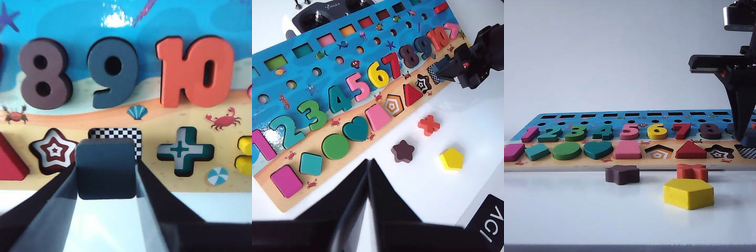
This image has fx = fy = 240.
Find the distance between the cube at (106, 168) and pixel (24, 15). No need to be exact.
94 mm.

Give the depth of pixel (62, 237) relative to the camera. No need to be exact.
109 mm.

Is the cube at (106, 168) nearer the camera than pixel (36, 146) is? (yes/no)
Yes.

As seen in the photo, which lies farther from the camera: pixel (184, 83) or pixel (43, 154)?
Pixel (43, 154).

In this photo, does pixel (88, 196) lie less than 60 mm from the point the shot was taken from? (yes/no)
No.

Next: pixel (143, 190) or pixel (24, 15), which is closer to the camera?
Pixel (143, 190).

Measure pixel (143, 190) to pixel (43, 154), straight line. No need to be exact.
85 mm.

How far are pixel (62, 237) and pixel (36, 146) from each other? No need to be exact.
68 mm.

